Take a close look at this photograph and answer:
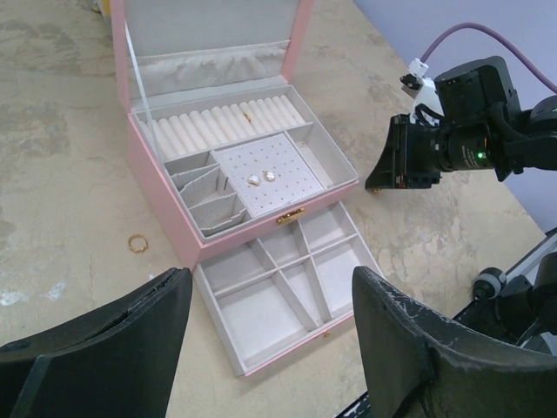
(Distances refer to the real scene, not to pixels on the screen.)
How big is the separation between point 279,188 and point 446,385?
1.224 feet

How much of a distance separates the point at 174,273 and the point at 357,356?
370mm

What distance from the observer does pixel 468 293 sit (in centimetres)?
55.7

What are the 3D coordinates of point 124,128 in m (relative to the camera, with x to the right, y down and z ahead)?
(-0.197, -0.103, 0.485)

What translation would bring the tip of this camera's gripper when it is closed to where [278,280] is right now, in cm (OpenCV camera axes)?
(0.4, 5.7, 28.5)

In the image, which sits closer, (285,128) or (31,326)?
(31,326)

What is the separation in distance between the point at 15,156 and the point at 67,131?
0.06 meters

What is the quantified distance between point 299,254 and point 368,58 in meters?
0.53

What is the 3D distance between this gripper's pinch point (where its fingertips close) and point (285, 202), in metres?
0.28

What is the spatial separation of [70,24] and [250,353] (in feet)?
1.69

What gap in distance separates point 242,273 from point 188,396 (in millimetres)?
137

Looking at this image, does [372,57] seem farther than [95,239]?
Yes

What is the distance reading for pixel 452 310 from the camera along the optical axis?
530mm

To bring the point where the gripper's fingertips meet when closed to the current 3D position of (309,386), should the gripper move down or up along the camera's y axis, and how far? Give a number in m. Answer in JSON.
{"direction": "down", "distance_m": 0.167}

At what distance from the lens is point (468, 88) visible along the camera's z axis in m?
0.38

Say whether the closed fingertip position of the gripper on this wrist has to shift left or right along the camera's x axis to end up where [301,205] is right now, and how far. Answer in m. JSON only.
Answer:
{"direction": "right", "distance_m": 0.030}

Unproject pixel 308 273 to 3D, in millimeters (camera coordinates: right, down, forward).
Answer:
(37, 78, 457)

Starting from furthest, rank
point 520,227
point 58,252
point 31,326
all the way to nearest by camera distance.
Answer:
point 520,227
point 58,252
point 31,326

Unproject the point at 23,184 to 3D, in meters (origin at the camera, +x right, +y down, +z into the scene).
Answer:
(-0.272, -0.026, 0.405)

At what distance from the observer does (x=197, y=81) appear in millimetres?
445

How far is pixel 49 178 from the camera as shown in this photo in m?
0.42

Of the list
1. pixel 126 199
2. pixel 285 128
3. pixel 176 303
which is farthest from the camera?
pixel 285 128

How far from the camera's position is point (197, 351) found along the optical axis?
1.250 ft

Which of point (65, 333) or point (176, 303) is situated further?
point (176, 303)

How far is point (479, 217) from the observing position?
65.9 cm

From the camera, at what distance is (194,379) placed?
0.37 metres

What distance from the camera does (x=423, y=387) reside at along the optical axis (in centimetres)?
7.1
